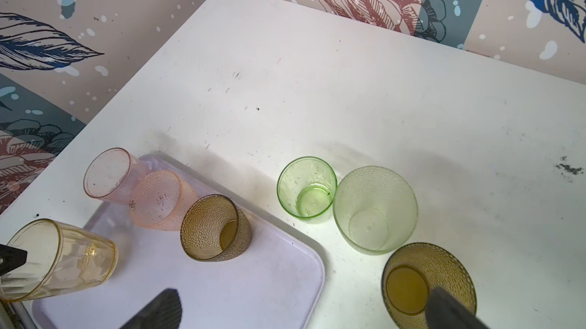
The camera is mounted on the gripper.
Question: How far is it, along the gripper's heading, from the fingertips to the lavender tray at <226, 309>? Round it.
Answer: 15 centimetres

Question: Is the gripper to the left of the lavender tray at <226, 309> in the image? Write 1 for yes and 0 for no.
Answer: 0

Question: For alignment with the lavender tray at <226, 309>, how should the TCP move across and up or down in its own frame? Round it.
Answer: 10 centimetres to the left and 23 centimetres down

